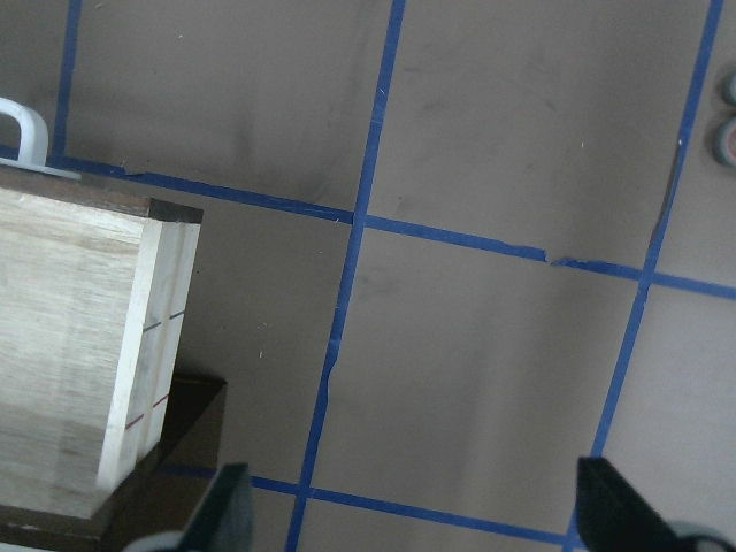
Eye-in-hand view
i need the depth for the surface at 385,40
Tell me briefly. The surface at 385,40 has a depth from the camera of 40.5 cm.
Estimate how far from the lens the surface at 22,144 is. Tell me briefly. The estimated depth of the surface at 22,144 from the camera is 27.2 cm.
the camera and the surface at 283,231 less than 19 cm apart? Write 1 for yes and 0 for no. 0
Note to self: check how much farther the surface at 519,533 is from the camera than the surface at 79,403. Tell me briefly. The difference in camera distance, the surface at 519,533 minus the surface at 79,403, is 14.6 cm.
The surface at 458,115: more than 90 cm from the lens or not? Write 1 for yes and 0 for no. 0
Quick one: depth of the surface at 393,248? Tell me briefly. The surface at 393,248 sits 42.8 cm from the camera.
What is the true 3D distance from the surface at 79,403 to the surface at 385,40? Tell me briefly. Measured in 3D, the distance from the surface at 79,403 to the surface at 385,40 is 32.7 cm.
